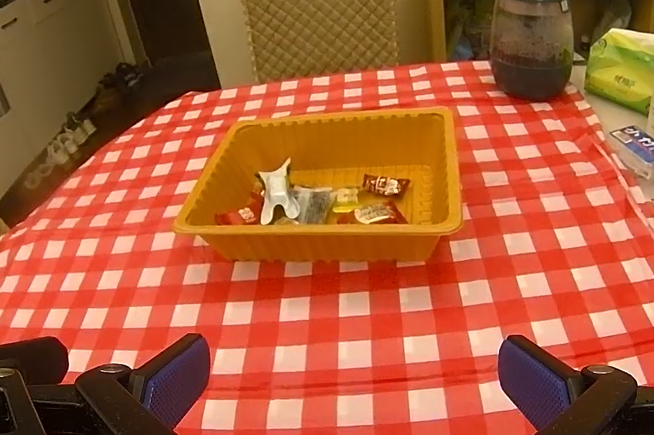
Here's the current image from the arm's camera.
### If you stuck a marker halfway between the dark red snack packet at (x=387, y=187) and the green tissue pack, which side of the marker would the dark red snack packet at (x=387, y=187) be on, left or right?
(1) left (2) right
(1) left

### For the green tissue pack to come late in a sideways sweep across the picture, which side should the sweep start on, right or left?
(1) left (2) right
(1) left

